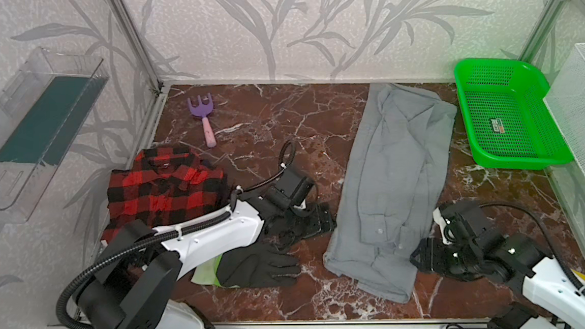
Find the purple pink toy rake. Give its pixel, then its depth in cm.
(202, 110), 117.5 cm
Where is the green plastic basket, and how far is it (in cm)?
(510, 121), 114.4 cm
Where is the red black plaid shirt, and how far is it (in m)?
(175, 180), 0.927 m
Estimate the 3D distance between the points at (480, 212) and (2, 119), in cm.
86.9
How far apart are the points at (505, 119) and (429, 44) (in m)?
0.328
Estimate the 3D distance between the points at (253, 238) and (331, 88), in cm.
70.6
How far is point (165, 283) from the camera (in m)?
0.440
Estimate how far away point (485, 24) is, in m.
1.126
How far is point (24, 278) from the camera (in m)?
0.735
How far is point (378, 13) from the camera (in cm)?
110.0
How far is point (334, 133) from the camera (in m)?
1.122
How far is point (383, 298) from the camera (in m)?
0.822
